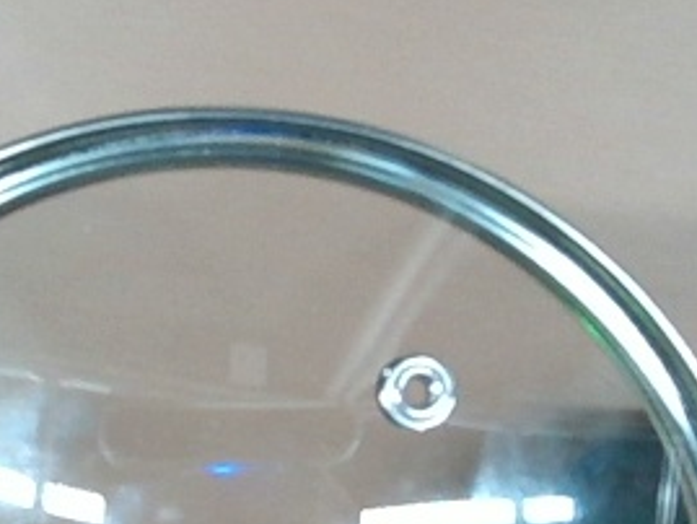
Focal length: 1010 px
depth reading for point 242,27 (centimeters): 38.8
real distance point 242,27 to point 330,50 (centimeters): 3.4
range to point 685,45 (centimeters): 39.1
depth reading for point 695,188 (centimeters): 39.6
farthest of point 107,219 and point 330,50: point 330,50
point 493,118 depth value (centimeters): 39.2
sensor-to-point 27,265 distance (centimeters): 30.7
